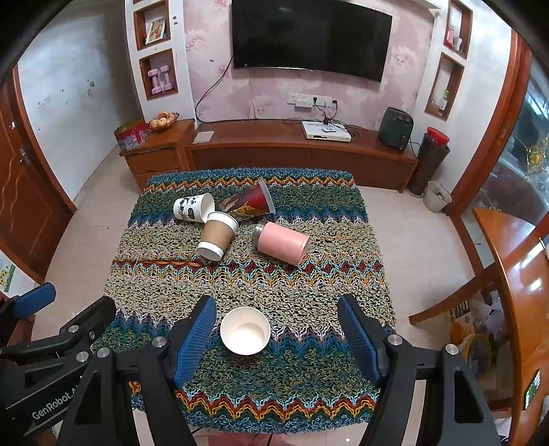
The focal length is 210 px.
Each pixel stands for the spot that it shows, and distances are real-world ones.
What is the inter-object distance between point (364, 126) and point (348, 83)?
426 mm

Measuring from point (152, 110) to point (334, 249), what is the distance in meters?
1.721

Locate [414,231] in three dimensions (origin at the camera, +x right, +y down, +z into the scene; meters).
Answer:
(1.043, -0.086, 1.376)

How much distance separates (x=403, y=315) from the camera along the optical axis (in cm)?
102.3

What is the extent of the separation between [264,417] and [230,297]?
23.9 centimetres

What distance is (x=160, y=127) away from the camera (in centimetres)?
116.4

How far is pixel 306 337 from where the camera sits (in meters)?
0.357

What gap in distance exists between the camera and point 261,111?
145.2 centimetres

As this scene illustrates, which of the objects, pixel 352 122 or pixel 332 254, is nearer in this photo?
pixel 332 254

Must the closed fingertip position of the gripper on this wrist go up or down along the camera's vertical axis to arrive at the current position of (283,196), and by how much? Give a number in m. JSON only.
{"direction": "up", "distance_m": 0.160}

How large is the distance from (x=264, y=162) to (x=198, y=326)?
4.751 ft

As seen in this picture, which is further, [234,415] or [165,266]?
[165,266]

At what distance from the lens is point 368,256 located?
0.454 m

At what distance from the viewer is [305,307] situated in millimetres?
388

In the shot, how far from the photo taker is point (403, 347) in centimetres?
6.9

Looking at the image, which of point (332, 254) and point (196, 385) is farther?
point (332, 254)

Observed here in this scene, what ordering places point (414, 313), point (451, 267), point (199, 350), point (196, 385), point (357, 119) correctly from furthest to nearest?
point (357, 119)
point (451, 267)
point (414, 313)
point (196, 385)
point (199, 350)

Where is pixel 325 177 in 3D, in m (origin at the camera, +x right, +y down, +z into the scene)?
(0.142, -0.194, 0.608)

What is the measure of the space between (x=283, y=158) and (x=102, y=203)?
1.720 metres

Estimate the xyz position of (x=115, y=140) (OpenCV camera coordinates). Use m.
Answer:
(-2.114, -1.325, 1.916)

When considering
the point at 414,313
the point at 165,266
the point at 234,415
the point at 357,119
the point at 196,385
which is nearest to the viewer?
the point at 234,415

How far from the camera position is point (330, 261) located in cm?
44.2

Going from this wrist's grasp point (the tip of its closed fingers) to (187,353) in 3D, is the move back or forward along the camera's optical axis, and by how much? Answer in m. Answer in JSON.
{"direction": "back", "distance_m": 0.053}

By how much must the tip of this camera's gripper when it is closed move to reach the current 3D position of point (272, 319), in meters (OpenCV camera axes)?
(-0.011, 0.106, 0.245)

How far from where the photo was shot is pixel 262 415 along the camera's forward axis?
0.272 m

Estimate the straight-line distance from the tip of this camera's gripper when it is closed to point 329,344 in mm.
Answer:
281

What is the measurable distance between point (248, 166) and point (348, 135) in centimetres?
75.0
